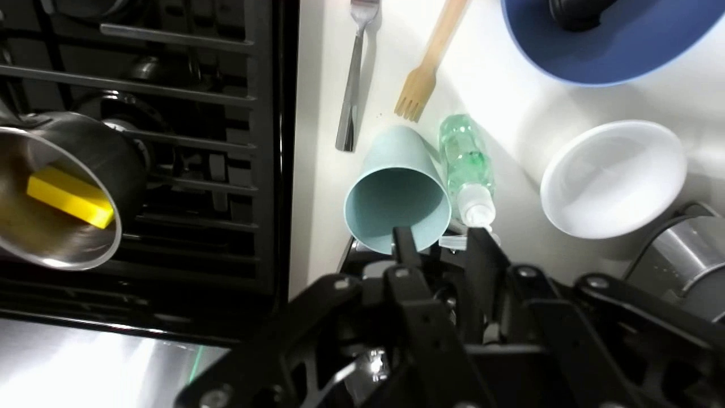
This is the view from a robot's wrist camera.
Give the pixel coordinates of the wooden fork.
420,85
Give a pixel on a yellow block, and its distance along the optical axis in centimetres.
70,195, 44 cm
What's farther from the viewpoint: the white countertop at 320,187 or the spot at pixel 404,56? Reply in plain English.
The white countertop at 320,187, I'd say.
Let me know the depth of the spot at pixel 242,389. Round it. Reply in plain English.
Roughly 8 cm from the viewpoint.
